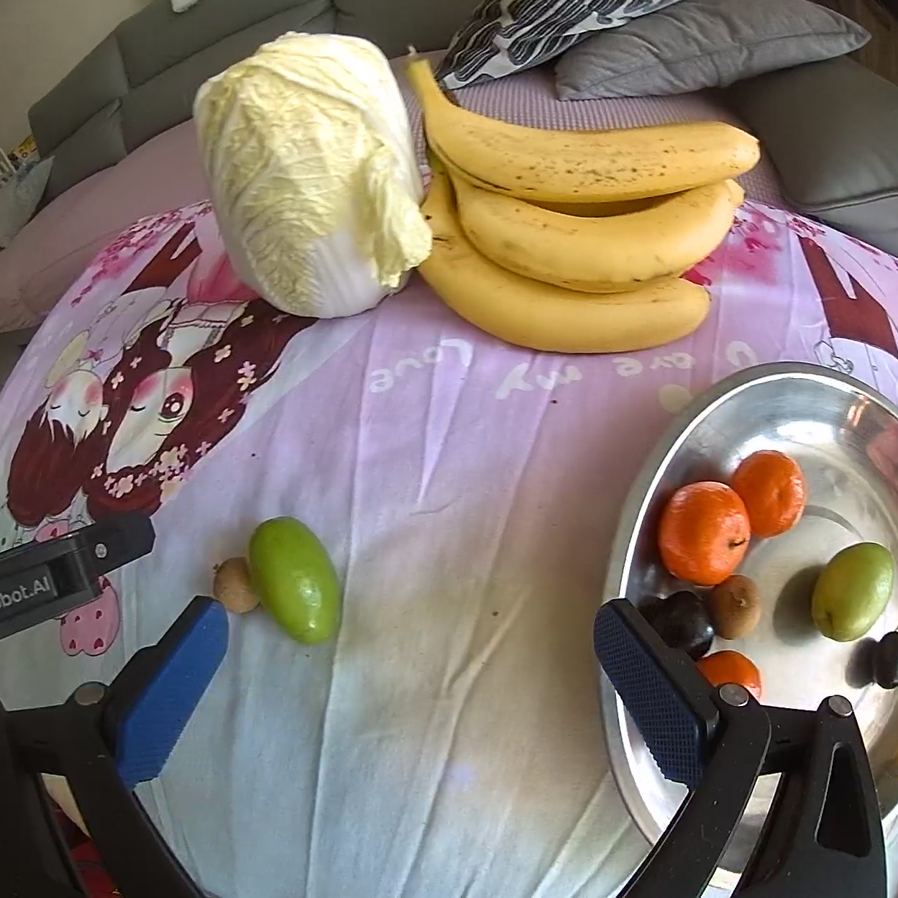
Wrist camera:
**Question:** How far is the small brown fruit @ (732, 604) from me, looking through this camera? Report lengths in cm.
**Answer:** That's 12.6 cm.

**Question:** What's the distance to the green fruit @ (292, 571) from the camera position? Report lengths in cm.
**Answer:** Close to 16.8 cm.

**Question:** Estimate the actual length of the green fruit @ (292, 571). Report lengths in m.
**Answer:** Approximately 0.055 m.

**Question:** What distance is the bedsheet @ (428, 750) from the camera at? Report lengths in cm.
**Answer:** That's 14.9 cm.

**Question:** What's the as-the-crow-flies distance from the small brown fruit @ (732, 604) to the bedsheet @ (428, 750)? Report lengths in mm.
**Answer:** My estimate is 129 mm.

